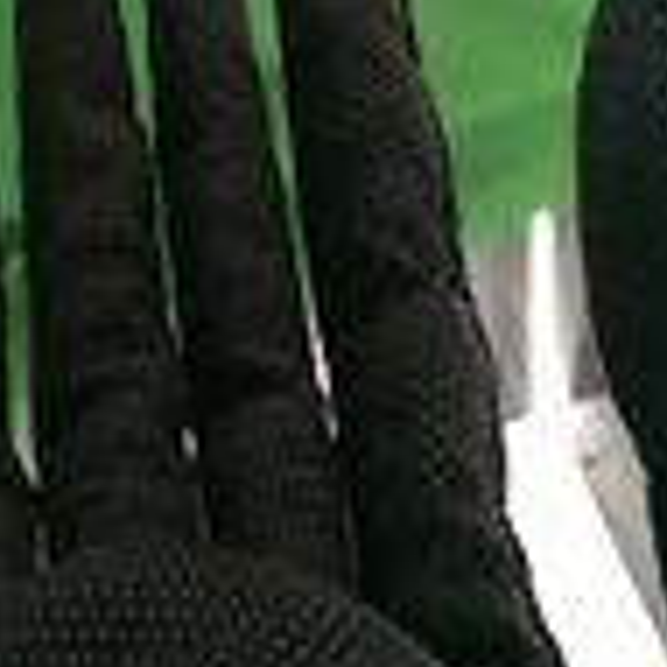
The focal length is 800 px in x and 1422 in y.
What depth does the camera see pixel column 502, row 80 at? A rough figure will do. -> Depth: 159 centimeters.
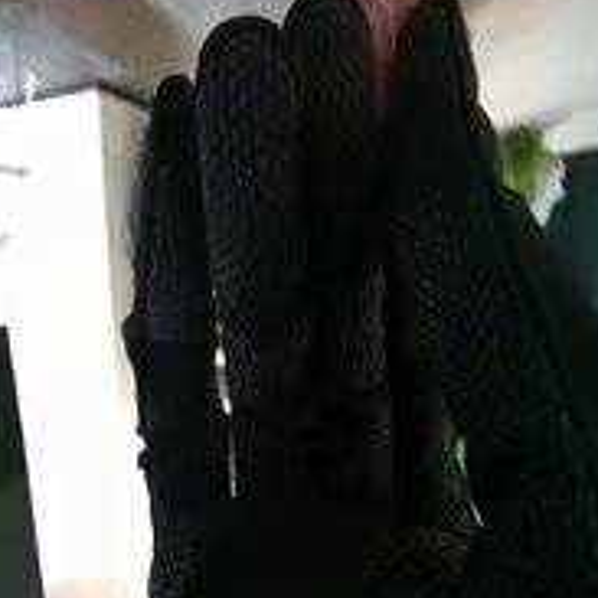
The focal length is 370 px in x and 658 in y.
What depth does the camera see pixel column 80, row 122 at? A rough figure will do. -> Depth: 266 centimeters.
